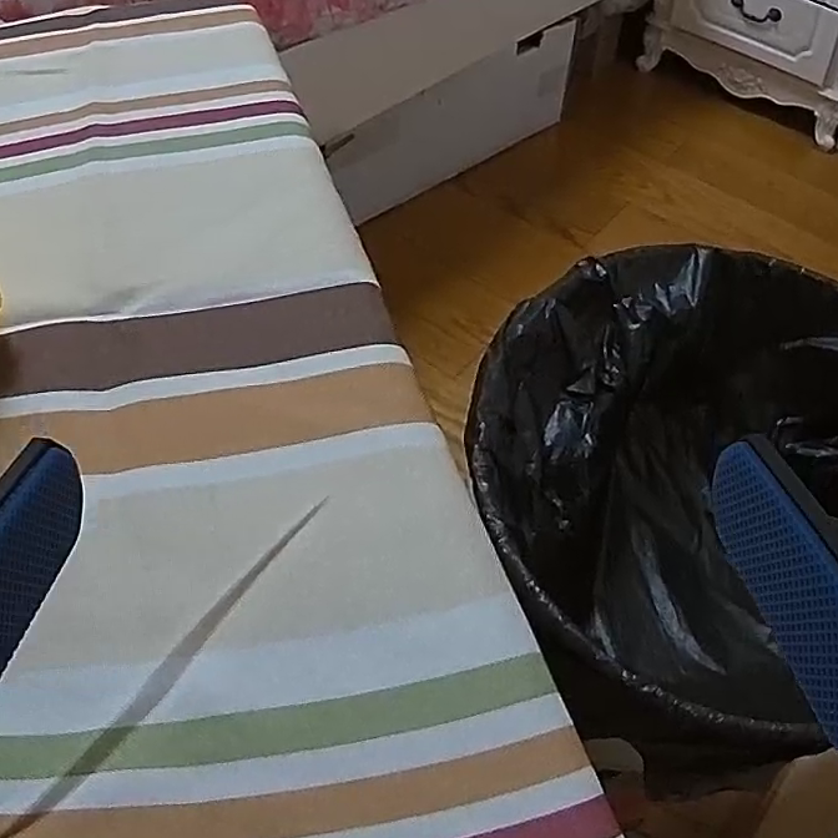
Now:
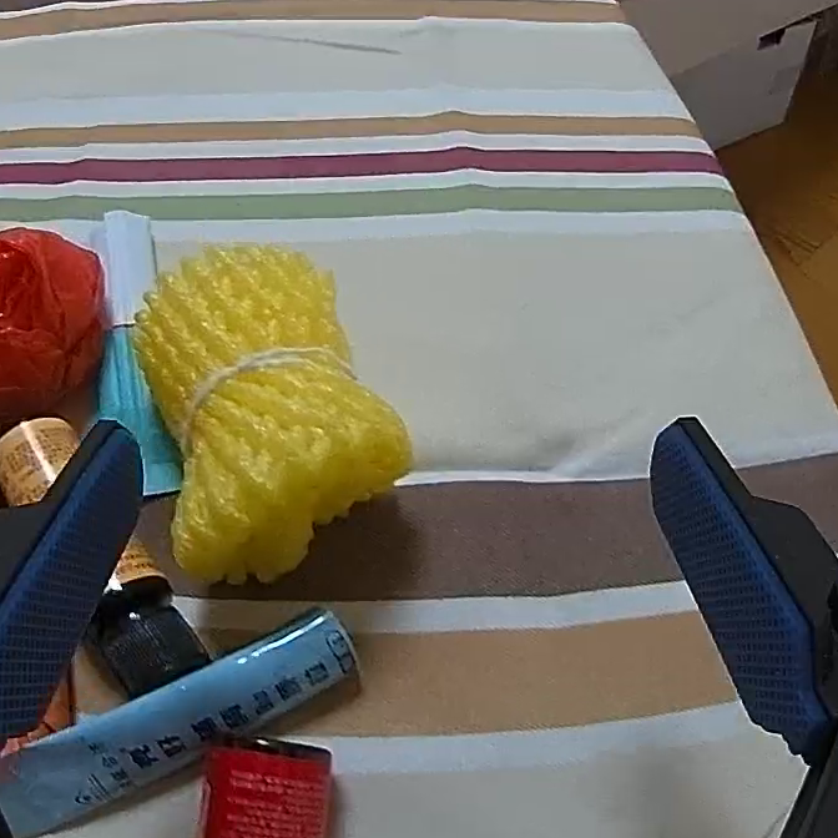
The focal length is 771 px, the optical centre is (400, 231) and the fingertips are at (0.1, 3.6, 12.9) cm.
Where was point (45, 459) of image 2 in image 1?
out of view
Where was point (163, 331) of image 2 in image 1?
out of view
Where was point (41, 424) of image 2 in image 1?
out of view
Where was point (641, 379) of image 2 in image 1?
[198, 253]
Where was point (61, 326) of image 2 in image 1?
out of view
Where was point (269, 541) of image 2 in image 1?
out of view
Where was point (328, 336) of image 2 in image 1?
out of view
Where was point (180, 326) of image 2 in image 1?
out of view
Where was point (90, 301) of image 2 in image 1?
out of view
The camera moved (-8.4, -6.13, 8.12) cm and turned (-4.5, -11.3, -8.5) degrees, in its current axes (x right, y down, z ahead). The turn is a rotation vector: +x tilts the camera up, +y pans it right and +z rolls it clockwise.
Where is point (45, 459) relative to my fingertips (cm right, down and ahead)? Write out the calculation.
In image 1: out of view, so can't triangulate
Depth by eye ≈ 15.2 cm
Right of the camera ≈ -7.9 cm
Down from the camera ≈ 5.1 cm
Offset = (right, down, depth) - fingertips = (-7.9, 5.1, 15.2) - (0.1, 3.6, 12.9) = (-8.0, 1.5, 2.3) cm
Between the fingers? no
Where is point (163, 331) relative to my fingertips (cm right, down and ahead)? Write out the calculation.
In image 1: out of view, so can't triangulate
Depth by eye ≈ 16.1 cm
Right of the camera ≈ -5.1 cm
Down from the camera ≈ 2.2 cm
Offset = (right, down, depth) - fingertips = (-5.1, 2.2, 16.1) - (0.1, 3.6, 12.9) = (-5.2, -1.4, 3.2) cm
Between the fingers? no
